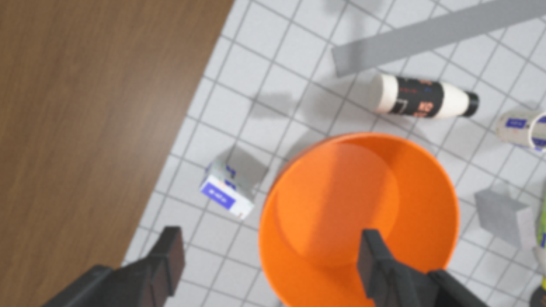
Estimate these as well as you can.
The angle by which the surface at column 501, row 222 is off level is 90 degrees.
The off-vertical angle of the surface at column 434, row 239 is 10 degrees.
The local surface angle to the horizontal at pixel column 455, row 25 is 0 degrees.
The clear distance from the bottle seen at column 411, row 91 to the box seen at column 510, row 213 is 10.9 centimeters.
